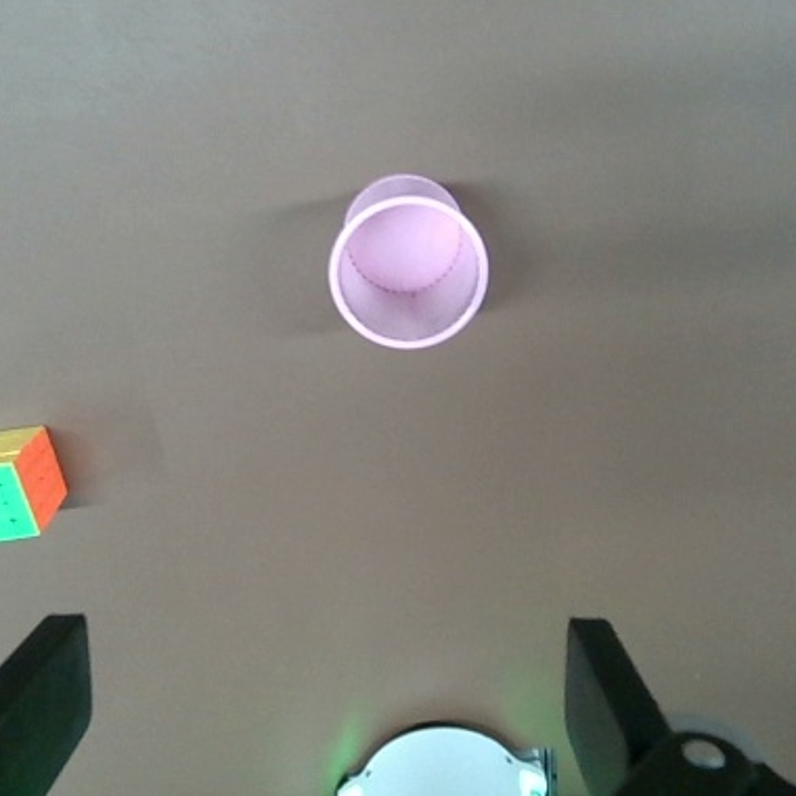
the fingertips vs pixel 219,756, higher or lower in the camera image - Higher
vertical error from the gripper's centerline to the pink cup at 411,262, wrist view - Up: 96 mm
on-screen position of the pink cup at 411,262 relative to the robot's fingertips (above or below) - Above
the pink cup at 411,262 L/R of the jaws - Right
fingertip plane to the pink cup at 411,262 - 395 mm
